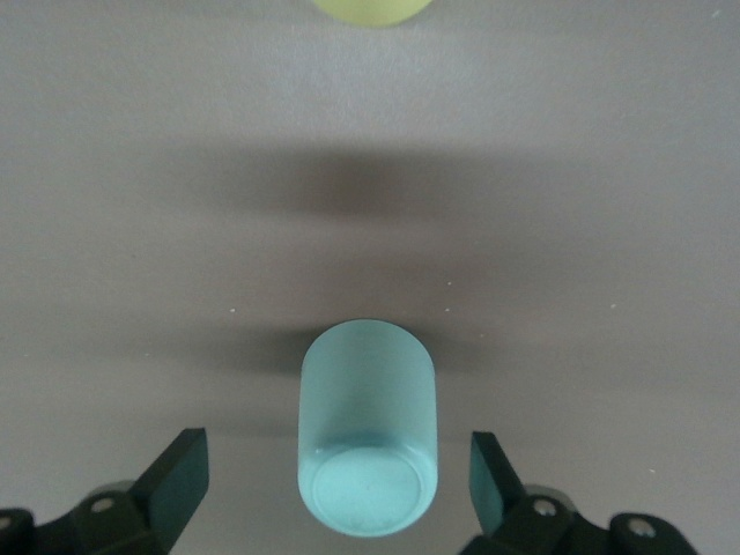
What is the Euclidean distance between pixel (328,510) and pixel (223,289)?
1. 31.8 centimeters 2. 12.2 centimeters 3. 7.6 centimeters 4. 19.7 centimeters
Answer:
2. 12.2 centimeters
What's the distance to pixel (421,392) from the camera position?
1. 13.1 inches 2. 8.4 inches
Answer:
2. 8.4 inches
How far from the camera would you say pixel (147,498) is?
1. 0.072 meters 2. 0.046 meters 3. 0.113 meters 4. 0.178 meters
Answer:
3. 0.113 meters
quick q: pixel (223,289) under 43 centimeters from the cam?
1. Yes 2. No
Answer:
1. Yes
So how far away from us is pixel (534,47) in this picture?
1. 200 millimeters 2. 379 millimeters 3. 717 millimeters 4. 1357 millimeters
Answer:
1. 200 millimeters
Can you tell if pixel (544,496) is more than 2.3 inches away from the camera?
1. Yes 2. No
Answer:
1. Yes
